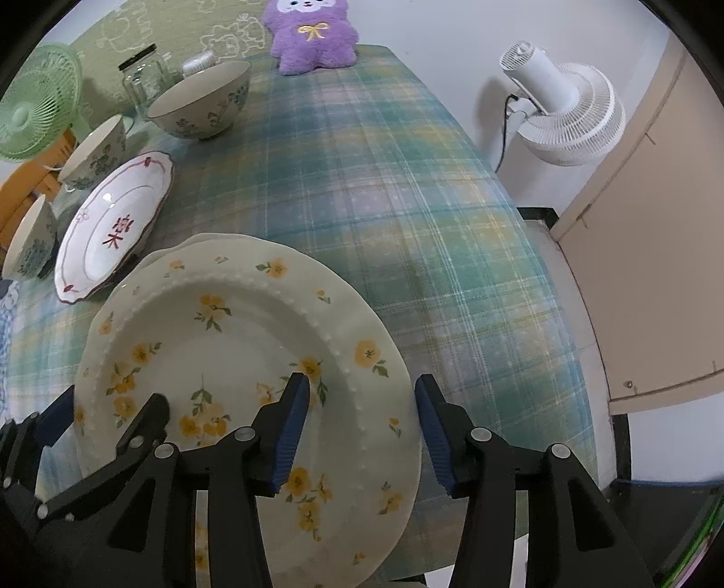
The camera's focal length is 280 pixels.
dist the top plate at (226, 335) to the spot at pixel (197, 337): 1.9 cm.
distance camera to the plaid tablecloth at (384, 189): 20.6 cm.
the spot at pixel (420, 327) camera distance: 16.6 cm.
